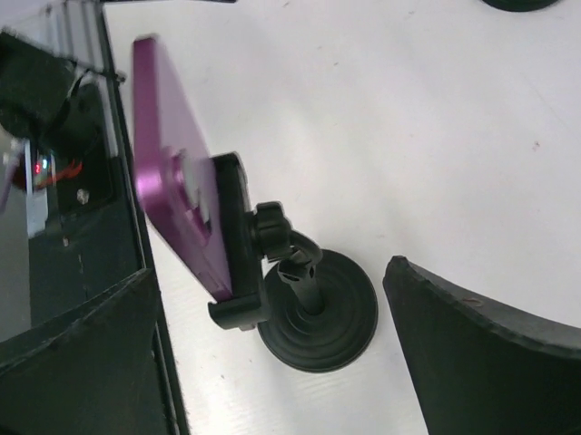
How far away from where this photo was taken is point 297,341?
0.339 metres

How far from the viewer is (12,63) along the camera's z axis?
1.197 feet

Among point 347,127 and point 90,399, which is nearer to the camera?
point 90,399

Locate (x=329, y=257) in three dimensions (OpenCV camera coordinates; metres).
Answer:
(0.036, 0.038, 0.369)

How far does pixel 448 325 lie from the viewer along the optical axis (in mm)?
106

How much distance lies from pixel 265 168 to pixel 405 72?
0.643ft

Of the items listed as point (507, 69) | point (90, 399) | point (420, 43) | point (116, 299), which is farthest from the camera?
point (420, 43)

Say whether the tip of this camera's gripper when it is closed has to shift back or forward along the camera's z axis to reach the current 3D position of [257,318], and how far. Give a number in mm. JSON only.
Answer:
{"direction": "forward", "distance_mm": 22}

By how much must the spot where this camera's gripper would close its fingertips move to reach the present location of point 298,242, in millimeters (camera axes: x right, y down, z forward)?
(11, -6, 49)

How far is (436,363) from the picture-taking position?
0.113 metres

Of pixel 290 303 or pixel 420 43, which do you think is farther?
pixel 420 43

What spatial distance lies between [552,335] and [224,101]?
0.449 metres

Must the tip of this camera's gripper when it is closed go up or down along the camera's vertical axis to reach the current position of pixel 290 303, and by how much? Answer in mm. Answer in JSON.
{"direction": "down", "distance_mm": 58}

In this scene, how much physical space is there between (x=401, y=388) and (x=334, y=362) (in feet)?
0.190

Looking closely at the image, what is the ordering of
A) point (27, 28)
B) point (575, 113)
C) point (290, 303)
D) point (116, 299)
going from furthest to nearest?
point (27, 28)
point (575, 113)
point (290, 303)
point (116, 299)

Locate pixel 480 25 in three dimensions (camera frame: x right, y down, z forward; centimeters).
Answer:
(22.1, -22.4, 46.4)

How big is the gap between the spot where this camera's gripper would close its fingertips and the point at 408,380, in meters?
0.236

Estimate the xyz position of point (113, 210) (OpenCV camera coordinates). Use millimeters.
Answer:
(-204, -8, 442)

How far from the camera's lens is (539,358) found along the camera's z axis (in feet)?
0.247

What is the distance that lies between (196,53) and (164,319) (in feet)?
1.151

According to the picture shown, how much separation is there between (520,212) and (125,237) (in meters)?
0.399

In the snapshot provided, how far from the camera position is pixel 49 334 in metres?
0.079

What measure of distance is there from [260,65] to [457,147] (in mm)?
257

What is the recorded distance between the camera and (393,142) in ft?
1.375

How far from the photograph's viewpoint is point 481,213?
37.3 cm

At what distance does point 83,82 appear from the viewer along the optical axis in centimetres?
54.1

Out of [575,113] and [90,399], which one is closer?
[90,399]
